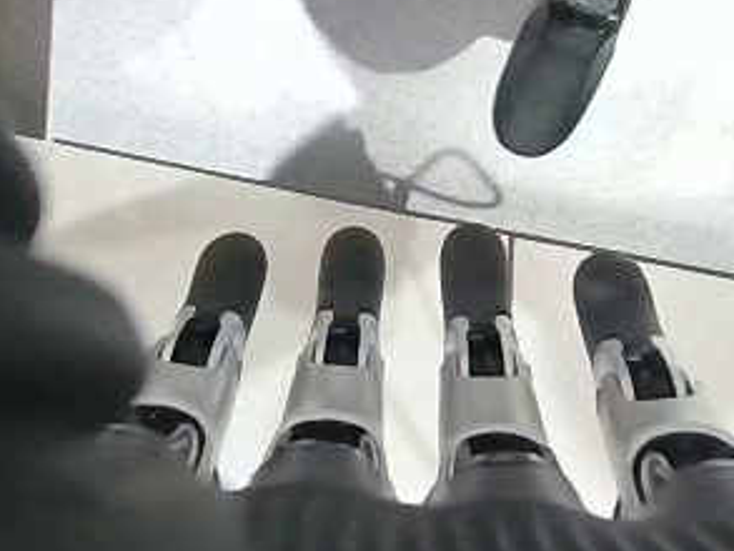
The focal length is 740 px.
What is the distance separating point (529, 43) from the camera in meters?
0.522

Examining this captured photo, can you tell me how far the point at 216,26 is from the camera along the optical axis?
57.0cm

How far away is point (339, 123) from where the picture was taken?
1.867 feet

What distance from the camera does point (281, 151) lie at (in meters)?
0.581

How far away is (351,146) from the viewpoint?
0.570 m

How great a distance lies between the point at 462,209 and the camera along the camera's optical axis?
0.564 metres

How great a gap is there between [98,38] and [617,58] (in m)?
0.396

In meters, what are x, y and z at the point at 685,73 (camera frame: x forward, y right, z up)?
(0.527, 0.221, 0.141)

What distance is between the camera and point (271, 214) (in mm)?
449

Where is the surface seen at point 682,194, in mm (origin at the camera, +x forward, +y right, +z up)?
(546, 227, 59)

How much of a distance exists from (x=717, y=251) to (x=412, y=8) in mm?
283

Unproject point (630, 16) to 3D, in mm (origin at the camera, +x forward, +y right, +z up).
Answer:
(525, 183, 181)

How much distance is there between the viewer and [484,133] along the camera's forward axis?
55.1 cm

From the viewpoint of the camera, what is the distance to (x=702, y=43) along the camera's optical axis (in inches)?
20.47

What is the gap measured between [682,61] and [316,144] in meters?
0.267
